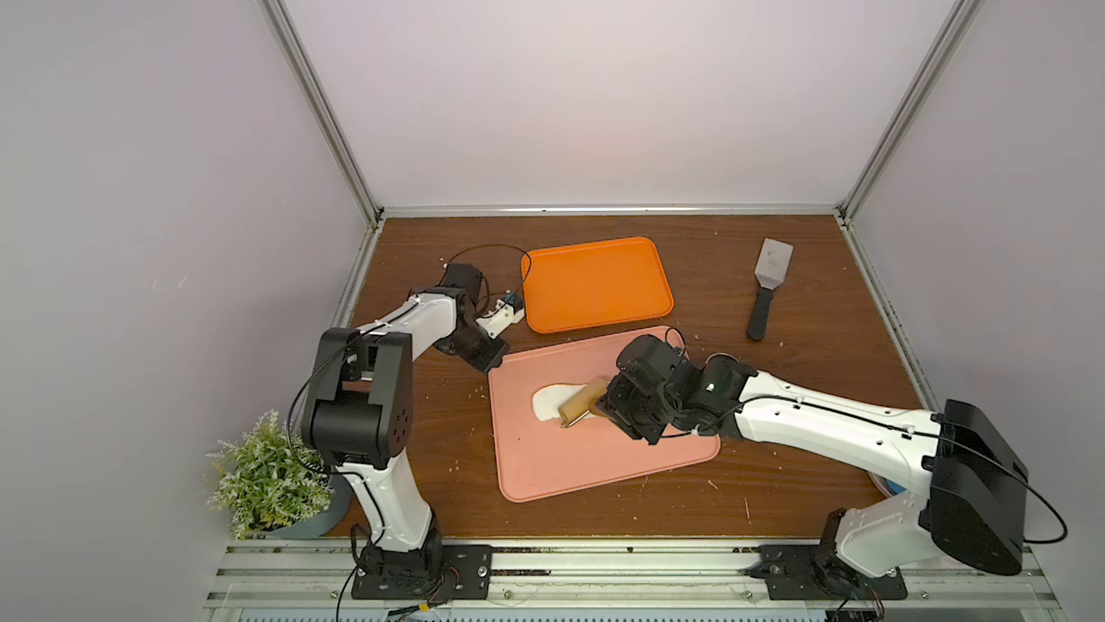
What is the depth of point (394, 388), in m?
0.509
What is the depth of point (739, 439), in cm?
56.1
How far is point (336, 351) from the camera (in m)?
0.522
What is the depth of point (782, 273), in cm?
112.1
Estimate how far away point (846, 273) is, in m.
1.127
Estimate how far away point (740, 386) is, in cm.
56.1
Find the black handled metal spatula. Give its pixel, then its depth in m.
(771, 266), 1.124 m
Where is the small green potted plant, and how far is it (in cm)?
(273, 481), 66.9 cm
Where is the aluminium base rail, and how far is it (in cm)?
(523, 575), 75.9 cm
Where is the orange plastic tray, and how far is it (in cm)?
(600, 285), 112.9 cm
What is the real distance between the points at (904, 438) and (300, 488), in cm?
74.3
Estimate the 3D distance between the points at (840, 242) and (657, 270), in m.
0.455
